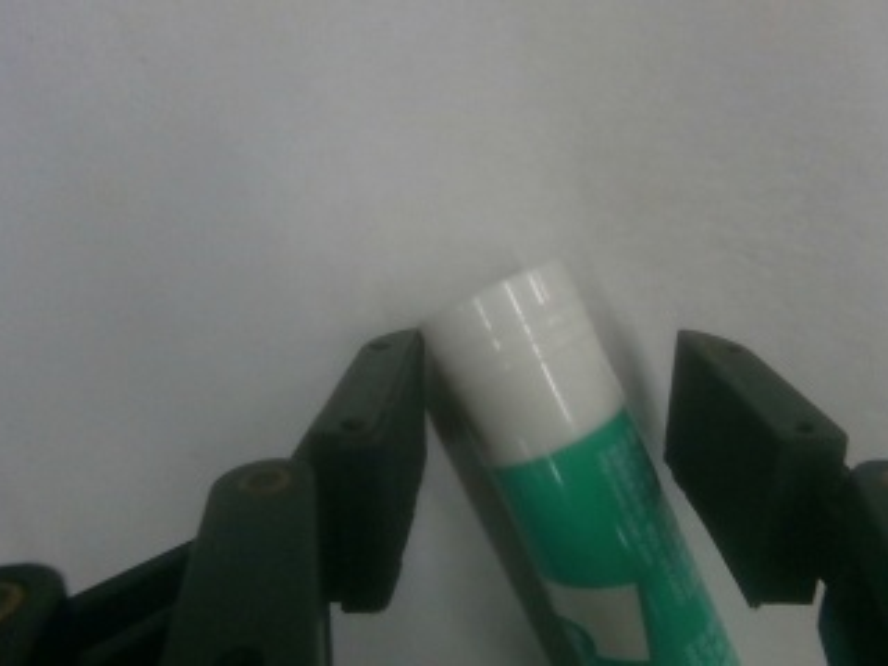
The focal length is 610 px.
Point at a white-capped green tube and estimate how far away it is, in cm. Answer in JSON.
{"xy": [517, 351], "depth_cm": 9.0}
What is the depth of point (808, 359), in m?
0.125
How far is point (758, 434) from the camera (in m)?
0.071
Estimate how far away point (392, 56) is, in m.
0.112
